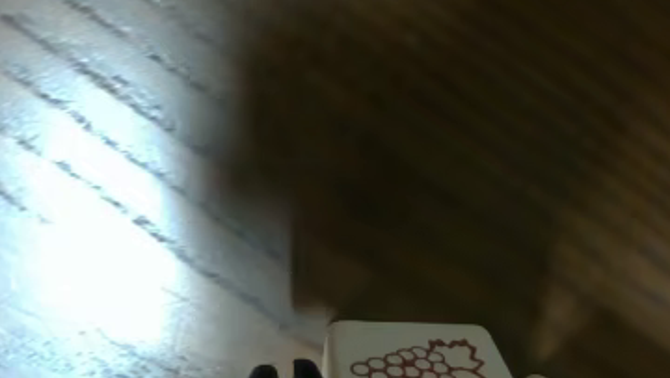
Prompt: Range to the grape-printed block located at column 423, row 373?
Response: Around 101 millimeters.

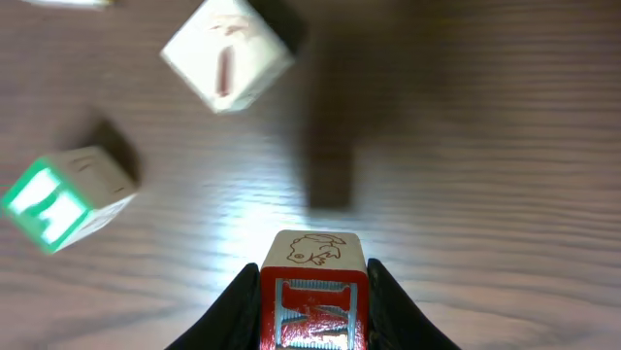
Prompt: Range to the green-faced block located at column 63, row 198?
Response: Around 123 millimeters.

